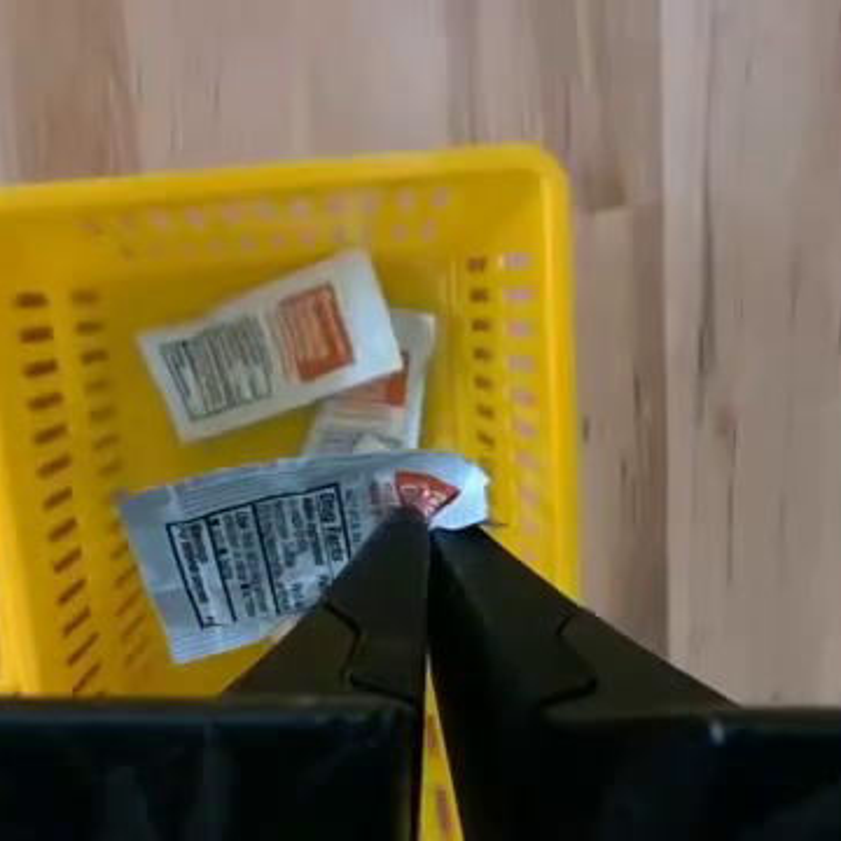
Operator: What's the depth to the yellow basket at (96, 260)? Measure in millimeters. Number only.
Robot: 170
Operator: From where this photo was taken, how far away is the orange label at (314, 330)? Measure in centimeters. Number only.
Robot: 18.7
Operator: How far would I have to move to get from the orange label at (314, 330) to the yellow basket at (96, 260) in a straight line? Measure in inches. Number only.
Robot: 2.1
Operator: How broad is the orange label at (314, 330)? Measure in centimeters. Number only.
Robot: 1.6
